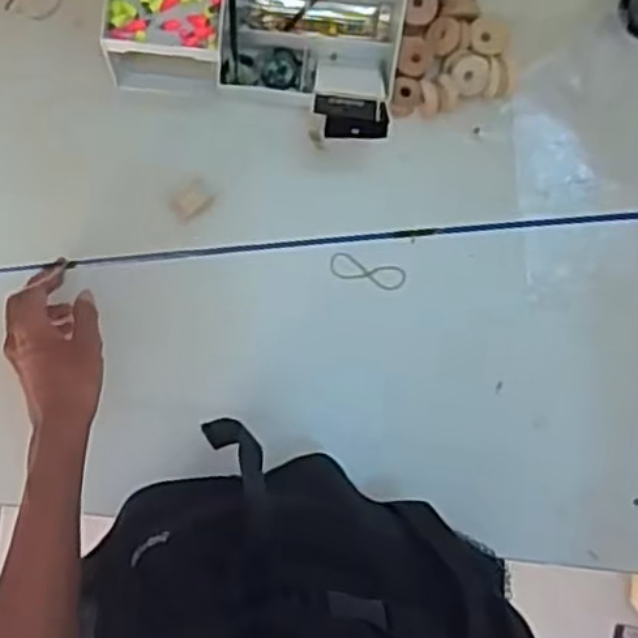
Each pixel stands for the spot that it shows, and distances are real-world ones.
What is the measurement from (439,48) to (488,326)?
0.765ft

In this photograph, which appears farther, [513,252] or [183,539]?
[513,252]

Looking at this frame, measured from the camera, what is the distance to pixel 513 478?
737mm

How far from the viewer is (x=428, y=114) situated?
734 mm

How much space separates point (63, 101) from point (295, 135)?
0.646 ft

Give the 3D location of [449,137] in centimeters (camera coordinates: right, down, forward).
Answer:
(10.7, -15.2, 74.9)

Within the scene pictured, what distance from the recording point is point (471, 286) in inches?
29.16

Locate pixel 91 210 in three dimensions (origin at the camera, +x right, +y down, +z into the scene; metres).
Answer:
(-0.191, -0.091, 0.707)

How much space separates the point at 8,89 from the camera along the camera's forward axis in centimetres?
70.4

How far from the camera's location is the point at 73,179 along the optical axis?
2.320 ft

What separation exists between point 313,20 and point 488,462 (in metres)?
0.400

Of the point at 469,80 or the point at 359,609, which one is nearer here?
the point at 359,609

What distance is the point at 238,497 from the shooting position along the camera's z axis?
51.2 centimetres

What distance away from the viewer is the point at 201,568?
476 mm

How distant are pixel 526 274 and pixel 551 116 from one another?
0.434 feet

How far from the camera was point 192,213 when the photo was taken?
709mm

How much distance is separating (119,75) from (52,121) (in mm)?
68

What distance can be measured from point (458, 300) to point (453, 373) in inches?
2.42

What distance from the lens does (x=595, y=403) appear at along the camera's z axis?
0.745 meters

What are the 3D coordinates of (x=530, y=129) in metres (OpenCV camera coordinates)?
(0.174, -0.158, 0.753)

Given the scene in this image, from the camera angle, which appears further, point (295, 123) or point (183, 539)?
point (295, 123)
